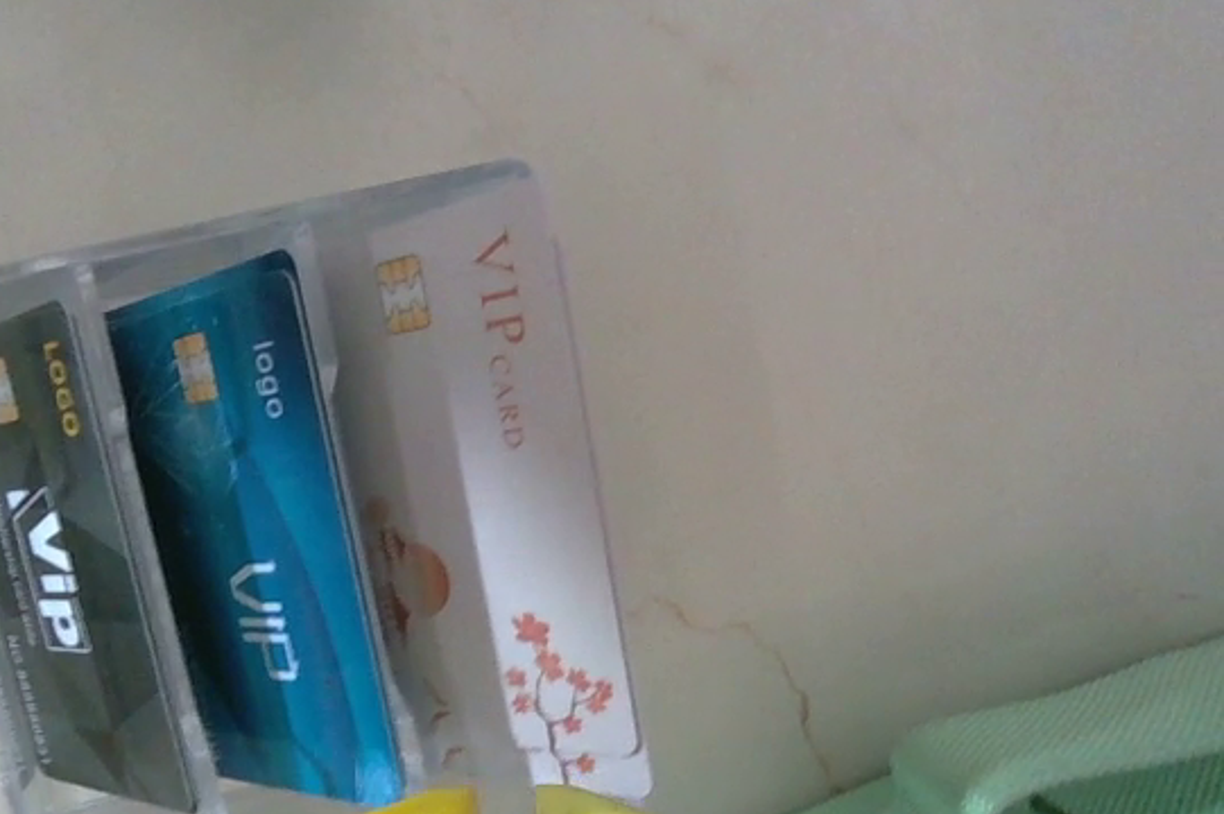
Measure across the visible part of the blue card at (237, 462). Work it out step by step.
Physical span ≈ 8.6 cm
Endpoints: (197, 280), (311, 794)
Span in pixels = √((311 - 197)² + (794 - 280)²) = 526 px
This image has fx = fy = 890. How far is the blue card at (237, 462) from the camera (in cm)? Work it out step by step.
Depth = focal length × physical span / span in pixels = 890 × 8.6 / 526 = 14.6 cm
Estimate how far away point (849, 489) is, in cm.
20.3
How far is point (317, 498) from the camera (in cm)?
13.5
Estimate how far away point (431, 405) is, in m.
0.138
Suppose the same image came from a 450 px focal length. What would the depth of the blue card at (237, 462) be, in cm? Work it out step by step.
Depth = focal length × physical span / span in pixels = 450 × 8.6 / 526 = 7.4 cm
